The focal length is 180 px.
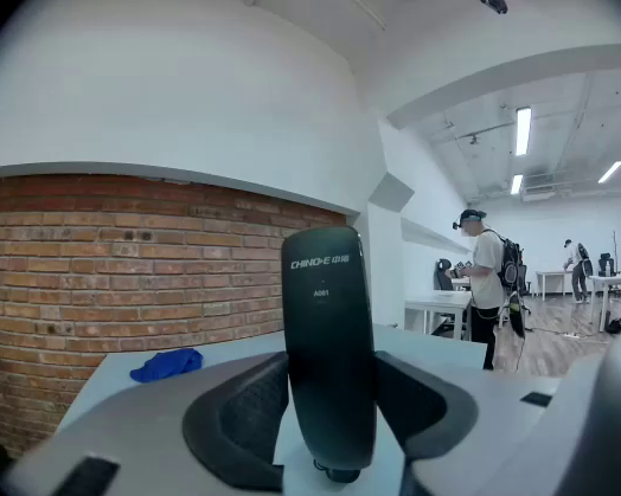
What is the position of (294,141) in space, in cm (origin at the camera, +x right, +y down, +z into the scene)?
(-8.7, -53.4, 83.7)

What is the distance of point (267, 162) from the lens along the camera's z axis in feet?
2.443

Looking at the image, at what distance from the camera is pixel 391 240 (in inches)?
45.20

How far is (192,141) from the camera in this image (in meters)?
0.572

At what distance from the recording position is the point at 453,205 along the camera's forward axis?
2.761 meters

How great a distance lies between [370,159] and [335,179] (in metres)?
0.288

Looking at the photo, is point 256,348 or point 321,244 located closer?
point 321,244

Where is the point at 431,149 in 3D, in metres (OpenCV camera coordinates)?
(1.994, -1.714, 2.445)

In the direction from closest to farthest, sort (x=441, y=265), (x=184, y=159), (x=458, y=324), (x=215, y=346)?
(x=184, y=159), (x=215, y=346), (x=458, y=324), (x=441, y=265)

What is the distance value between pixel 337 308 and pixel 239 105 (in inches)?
37.88

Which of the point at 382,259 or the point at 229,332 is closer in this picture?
the point at 229,332

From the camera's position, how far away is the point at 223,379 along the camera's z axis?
0.215 feet

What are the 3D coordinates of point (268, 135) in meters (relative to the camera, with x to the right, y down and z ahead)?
(-0.199, -0.518, 0.757)

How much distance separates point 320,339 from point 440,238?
280.3 centimetres

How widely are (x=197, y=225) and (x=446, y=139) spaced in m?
3.406

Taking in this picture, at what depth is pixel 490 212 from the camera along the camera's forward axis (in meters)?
3.520

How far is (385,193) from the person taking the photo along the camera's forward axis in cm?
105.4

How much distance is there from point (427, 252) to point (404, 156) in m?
1.537

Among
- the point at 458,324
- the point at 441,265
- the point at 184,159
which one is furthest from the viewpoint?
the point at 441,265

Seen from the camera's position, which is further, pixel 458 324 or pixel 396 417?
pixel 458 324

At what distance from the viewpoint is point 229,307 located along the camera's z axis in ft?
2.327

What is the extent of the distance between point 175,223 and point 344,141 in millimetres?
1034

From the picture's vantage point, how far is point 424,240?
2096 mm
